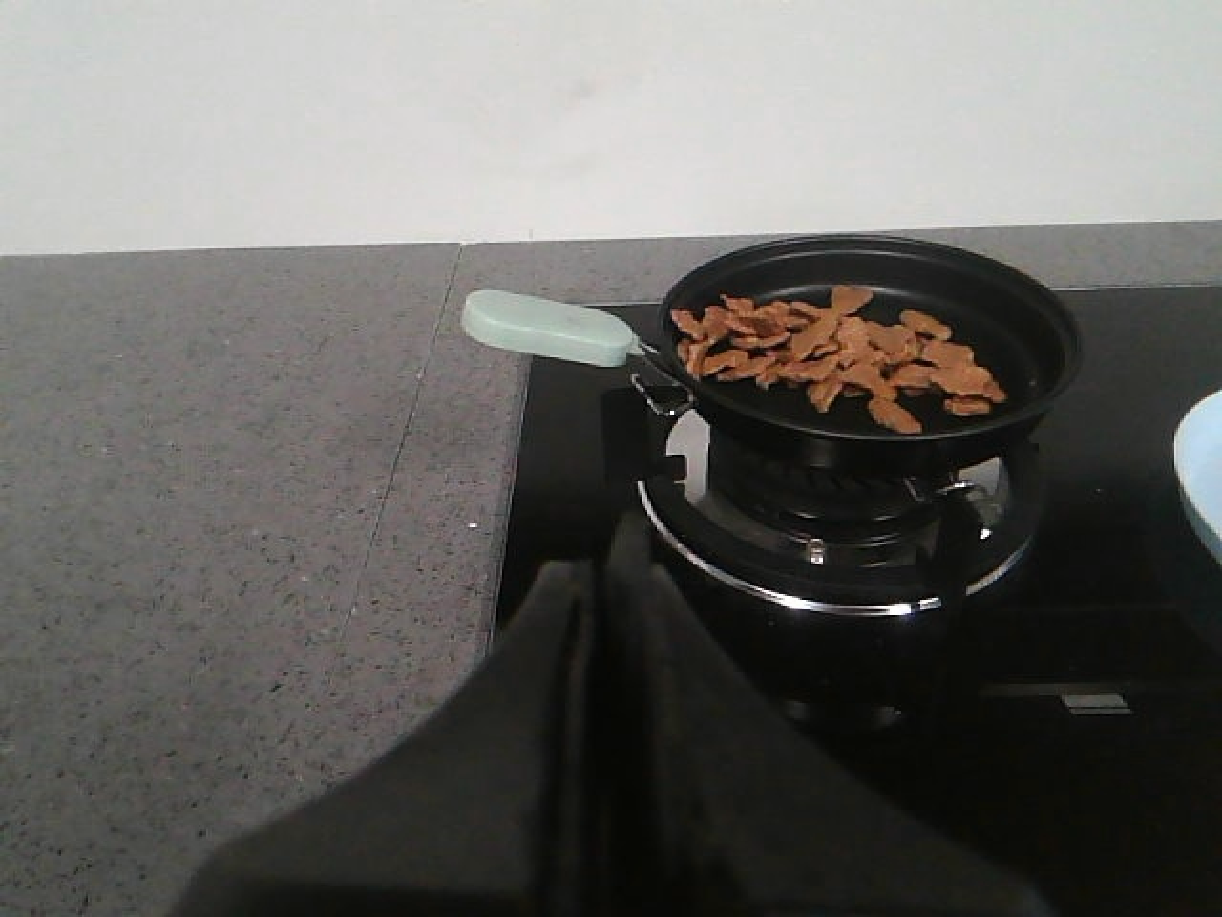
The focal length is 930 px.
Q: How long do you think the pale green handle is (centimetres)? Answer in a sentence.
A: At its longest, the pale green handle measures roughly 7 centimeters.
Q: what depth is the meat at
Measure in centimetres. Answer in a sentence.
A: The distance between the lens and the meat is 38 centimeters.
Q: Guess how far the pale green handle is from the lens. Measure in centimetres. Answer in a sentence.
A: From the viewpoint of this photo, the pale green handle is 34 centimeters away.
